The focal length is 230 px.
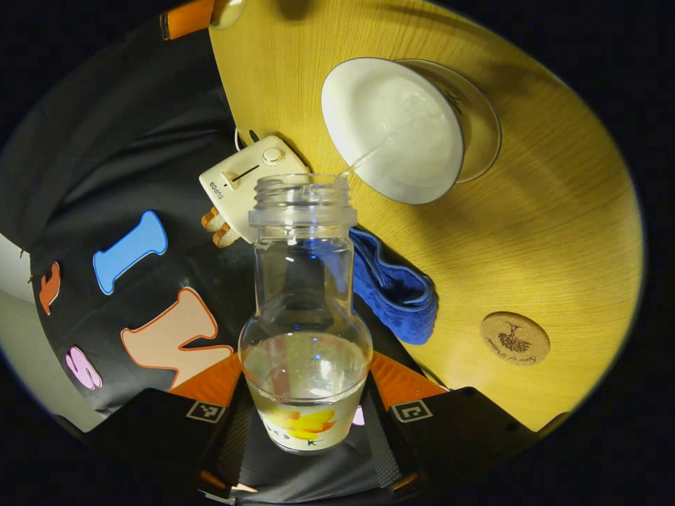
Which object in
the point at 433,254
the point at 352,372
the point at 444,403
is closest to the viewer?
the point at 444,403

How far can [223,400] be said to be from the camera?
6.8cm

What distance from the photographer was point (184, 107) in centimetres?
57.8

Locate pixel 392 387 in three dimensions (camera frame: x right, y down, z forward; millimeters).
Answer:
(29, 73, 89)

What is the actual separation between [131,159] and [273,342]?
101.2 cm

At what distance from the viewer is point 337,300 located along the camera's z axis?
93mm

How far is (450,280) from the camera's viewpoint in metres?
0.272

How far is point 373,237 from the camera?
14.24 inches

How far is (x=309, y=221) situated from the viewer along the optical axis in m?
0.084

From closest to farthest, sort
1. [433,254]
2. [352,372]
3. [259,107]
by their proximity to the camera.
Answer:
[352,372], [433,254], [259,107]

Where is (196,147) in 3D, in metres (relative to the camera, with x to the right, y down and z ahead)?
(-0.516, -0.467, 0.643)

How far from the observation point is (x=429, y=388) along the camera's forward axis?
8.4 cm

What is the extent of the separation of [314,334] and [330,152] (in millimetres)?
314

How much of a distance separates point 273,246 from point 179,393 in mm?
91

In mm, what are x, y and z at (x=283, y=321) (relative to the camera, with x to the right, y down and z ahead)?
(-22, 32, 86)

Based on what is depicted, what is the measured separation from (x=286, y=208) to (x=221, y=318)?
607 millimetres

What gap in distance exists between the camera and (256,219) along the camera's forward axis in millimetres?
85

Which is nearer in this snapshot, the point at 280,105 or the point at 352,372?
the point at 352,372

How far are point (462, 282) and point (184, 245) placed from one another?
713 mm

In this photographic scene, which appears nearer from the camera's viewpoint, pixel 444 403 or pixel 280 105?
pixel 444 403

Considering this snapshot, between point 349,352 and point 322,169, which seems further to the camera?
point 322,169

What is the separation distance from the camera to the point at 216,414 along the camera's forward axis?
5.5 centimetres

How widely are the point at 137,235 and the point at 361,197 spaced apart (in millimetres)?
730
